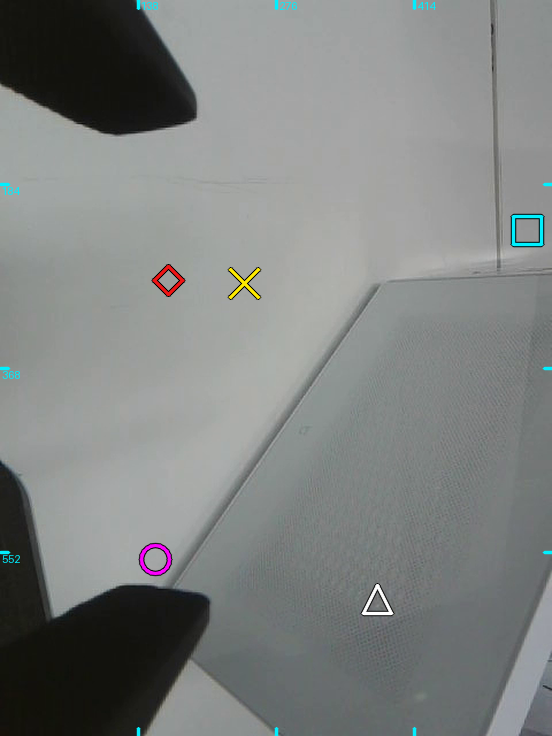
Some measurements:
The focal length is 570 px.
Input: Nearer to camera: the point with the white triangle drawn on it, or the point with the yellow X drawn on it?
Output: The point with the white triangle drawn on it
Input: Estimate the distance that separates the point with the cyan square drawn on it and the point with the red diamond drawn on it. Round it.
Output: ~21 in
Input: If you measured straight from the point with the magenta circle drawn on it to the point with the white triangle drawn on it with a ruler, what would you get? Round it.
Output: ~7 in
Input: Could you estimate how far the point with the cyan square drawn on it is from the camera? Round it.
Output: ~29 in
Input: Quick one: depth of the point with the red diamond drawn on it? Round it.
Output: ~16 in
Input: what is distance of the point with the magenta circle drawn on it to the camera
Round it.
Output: ~16 in
